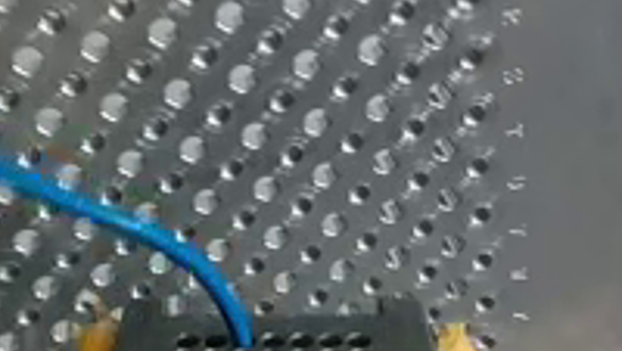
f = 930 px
Question: I'd like to know which is nearer the camera: the spot at 573,206 or the spot at 203,113.
Answer: The spot at 203,113 is nearer.

Question: Need to know how much deeper the spot at 380,253 is than the spot at 427,330. In centimetres, please. Round it.
Answer: The spot at 380,253 is farther by 20 centimeters.

Question: Camera-to-spot at 399,20 range (centimetres)? Round it.
Answer: Depth: 28 centimeters.

